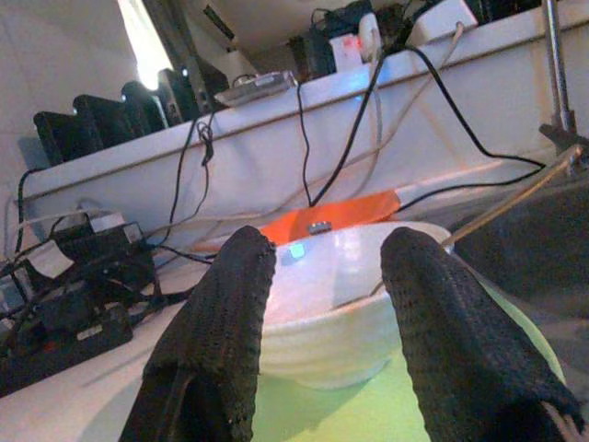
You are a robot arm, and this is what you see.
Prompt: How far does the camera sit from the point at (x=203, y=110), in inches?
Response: Somewhere near 25.0 inches.

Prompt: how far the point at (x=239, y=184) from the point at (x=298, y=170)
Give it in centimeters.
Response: Close to 10.2 centimeters.

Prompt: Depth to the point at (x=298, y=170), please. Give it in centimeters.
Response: I'd estimate 60.0 centimeters.

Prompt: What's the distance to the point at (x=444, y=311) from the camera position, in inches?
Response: Roughly 2.6 inches from the viewpoint.

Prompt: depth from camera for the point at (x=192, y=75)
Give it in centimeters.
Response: 63.0 centimeters or so.

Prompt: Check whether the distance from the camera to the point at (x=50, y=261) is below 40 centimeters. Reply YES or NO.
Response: NO

